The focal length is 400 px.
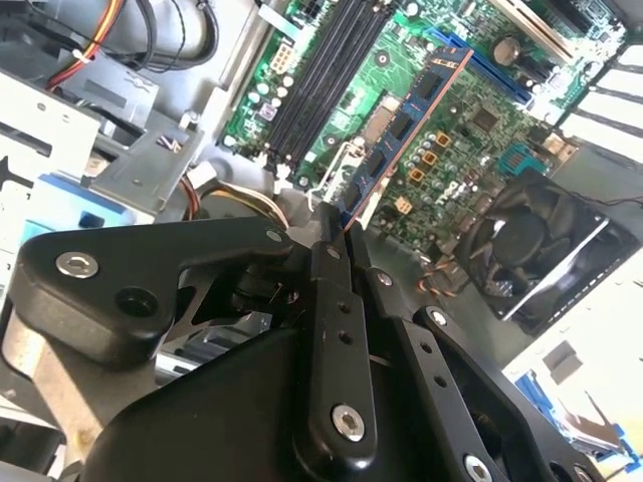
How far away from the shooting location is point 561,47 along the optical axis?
0.996 ft

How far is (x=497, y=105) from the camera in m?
0.333

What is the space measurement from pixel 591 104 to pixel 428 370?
0.346m

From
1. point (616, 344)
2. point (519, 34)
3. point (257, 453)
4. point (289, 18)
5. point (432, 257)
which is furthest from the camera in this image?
point (616, 344)

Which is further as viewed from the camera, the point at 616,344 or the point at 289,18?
the point at 616,344

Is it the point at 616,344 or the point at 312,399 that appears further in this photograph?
the point at 616,344

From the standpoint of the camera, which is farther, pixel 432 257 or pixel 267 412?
pixel 432 257

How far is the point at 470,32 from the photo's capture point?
11.93 inches

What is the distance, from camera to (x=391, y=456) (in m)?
0.067

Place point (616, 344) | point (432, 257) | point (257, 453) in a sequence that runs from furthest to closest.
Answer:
point (616, 344)
point (432, 257)
point (257, 453)

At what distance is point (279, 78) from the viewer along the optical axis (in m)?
0.305

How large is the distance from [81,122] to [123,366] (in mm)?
151

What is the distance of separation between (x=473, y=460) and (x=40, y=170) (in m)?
0.210

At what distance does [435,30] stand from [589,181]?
161mm

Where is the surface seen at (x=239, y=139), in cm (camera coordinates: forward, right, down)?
(33.0, -6.7, -8.4)

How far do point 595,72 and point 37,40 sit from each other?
1.366ft

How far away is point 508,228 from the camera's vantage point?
0.300 m

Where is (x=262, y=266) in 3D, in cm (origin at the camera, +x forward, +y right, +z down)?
(10.4, -1.5, 0.7)

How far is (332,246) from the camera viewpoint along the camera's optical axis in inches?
4.85

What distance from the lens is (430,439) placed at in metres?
0.067

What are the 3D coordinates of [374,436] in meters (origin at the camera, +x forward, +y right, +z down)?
(0.063, 0.008, 0.031)

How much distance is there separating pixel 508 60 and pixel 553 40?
3.3cm

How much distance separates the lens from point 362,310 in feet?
0.308
